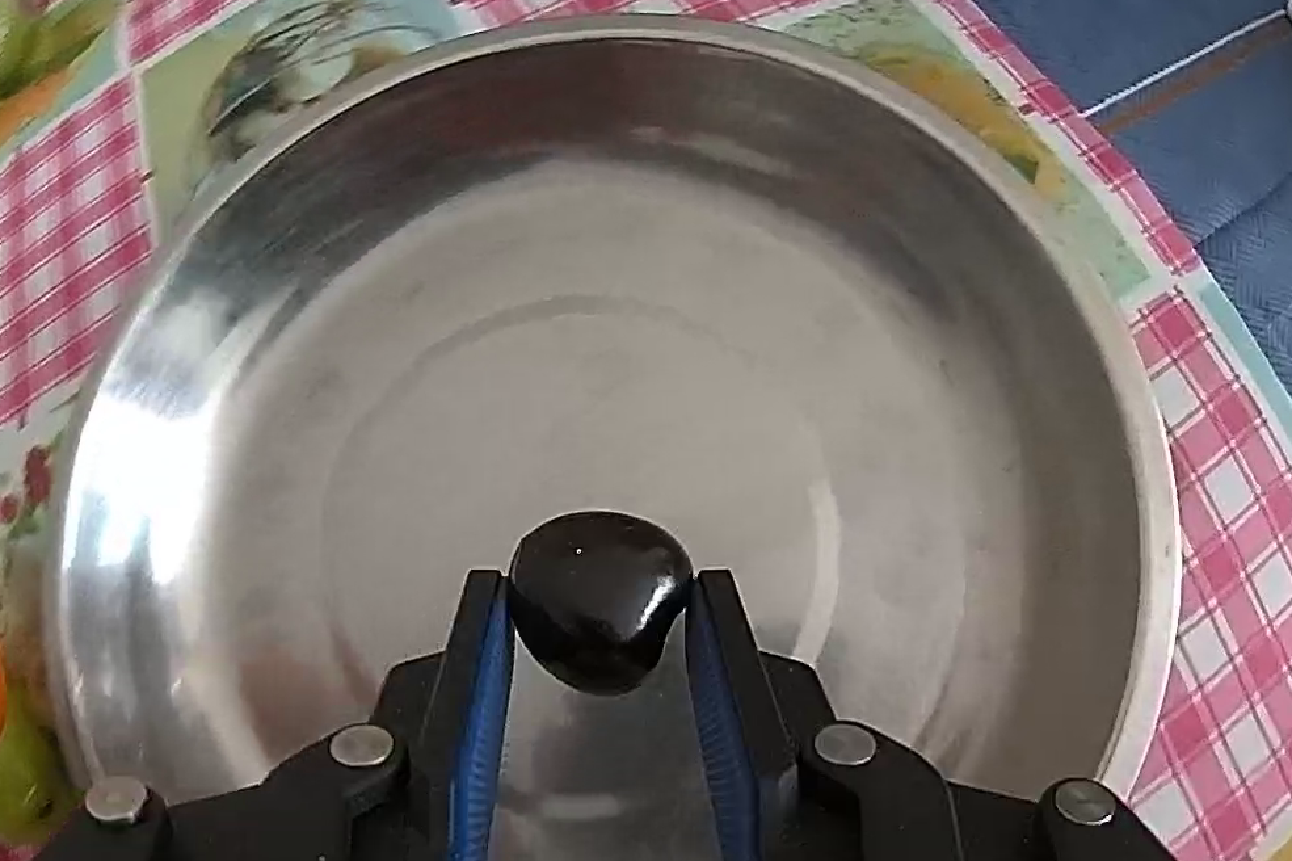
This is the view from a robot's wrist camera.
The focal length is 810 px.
How wide is the dark plum from the gripper's point of view?
a. 1.2 cm b. 2.6 cm c. 5.3 cm
=> b
Estimate depth: the dark plum.
a. 11.1 cm b. 7.6 cm
=> a
